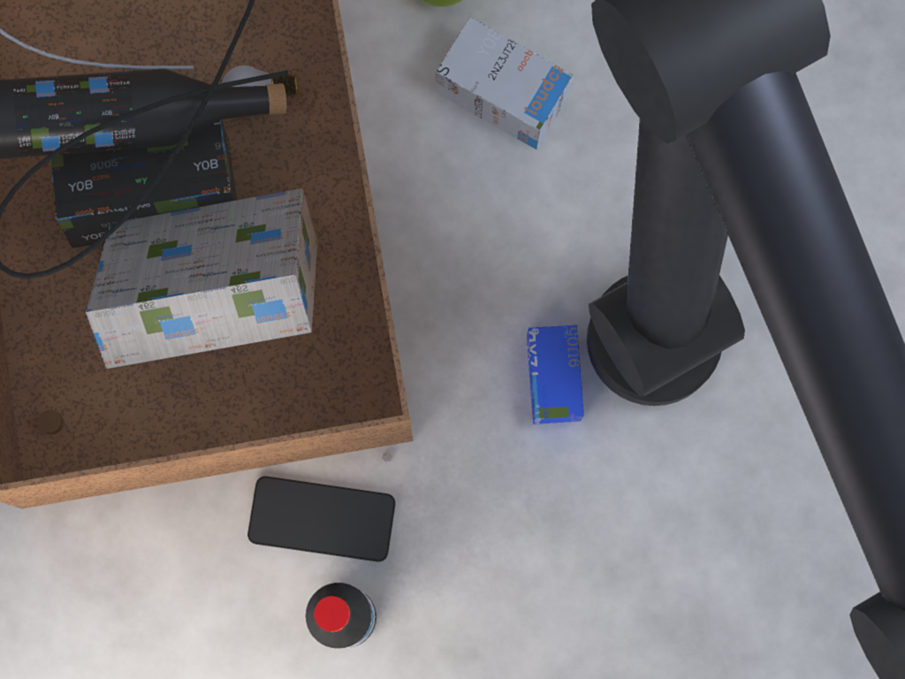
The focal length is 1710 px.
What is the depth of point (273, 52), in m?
1.807
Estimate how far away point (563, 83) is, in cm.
173.5
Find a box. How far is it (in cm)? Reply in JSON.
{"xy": [205, 279], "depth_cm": 158.4}
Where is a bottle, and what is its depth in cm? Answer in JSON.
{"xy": [340, 615], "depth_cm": 148.1}
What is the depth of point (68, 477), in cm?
156.1
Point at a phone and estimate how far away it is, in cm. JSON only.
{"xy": [322, 519], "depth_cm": 171.7}
